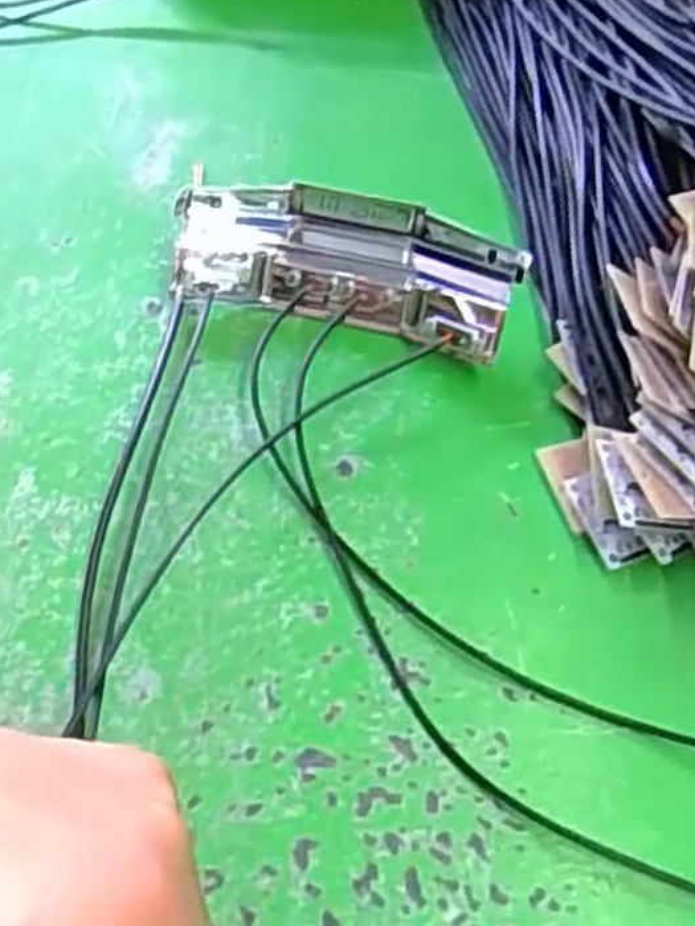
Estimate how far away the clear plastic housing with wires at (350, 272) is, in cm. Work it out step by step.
Endpoints: (175, 207), (522, 282)
Physical size ≈ 10.4 cm
Apparent size = sqrt((522 - 175)^2 + (282 - 207)^2) = 355 px
Focal length ≈ 1040 px
Depth = focal length * physical size / apparent size = 1040 * 10.4 / 355 = 30.5 cm
